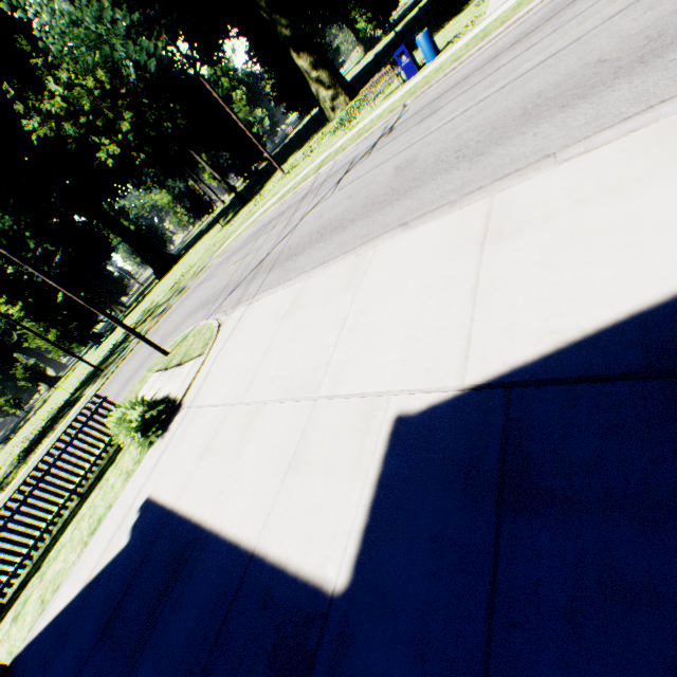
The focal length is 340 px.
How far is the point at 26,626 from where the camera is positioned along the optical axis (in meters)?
6.28

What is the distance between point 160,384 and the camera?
34.8 feet

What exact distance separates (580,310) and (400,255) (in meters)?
3.04

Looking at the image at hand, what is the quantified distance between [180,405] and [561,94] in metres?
9.70

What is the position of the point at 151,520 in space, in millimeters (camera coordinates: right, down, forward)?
(-3092, 3022, 5605)

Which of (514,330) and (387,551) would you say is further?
(514,330)

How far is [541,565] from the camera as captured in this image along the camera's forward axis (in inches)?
79.6

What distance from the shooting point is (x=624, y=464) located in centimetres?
205

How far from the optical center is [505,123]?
605 cm

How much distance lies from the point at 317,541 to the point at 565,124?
6164 millimetres

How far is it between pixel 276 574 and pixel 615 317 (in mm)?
3720

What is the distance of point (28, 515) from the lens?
8367mm

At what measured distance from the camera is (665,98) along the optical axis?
3.74 metres

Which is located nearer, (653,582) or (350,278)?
(653,582)

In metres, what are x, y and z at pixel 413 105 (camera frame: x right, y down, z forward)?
(2.63, -8.23, 11.95)

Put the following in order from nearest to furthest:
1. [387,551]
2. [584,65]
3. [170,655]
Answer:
1. [387,551]
2. [170,655]
3. [584,65]

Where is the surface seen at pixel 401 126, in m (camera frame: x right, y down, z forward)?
(2.06, -6.95, 11.09)

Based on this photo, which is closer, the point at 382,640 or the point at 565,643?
the point at 565,643

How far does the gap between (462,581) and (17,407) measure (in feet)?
271

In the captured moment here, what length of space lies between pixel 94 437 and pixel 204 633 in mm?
8264

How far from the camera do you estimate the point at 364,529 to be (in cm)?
294

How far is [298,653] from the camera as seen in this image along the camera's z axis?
8.70ft

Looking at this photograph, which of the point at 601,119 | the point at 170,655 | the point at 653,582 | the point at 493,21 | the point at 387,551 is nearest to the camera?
the point at 653,582
